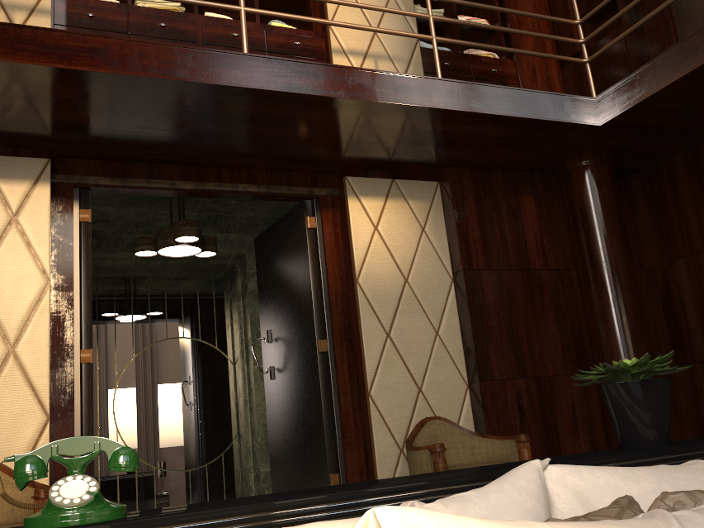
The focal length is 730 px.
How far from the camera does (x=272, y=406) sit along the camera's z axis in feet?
14.3

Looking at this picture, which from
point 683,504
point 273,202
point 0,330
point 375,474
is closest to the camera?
point 683,504

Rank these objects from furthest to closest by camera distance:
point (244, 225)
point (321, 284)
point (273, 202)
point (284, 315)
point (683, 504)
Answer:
point (244, 225)
point (273, 202)
point (284, 315)
point (321, 284)
point (683, 504)

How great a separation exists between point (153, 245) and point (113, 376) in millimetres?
1201

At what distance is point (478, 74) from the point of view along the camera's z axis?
467cm

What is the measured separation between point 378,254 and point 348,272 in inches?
7.3

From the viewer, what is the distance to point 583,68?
4816mm

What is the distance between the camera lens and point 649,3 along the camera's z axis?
14.1ft

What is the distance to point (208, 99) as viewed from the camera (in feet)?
10.1

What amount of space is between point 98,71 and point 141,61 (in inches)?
7.0

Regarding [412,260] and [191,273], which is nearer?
[412,260]

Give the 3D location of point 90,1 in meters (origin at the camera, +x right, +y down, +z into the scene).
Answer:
(-1.35, -1.35, 3.72)

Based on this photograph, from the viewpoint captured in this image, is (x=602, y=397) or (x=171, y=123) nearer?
(x=171, y=123)

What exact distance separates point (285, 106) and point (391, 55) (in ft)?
4.41

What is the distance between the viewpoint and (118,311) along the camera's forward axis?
5188mm

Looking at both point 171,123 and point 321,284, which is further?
point 321,284

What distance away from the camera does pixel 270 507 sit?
1.16m

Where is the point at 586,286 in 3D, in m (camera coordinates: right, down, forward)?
(1.30, 0.12, 4.07)

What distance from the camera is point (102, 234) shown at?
16.3ft

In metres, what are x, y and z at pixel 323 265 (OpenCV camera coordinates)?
(-0.16, 0.01, 3.97)

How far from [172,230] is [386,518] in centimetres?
384

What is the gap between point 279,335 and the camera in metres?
4.29

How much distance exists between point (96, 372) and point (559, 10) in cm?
403
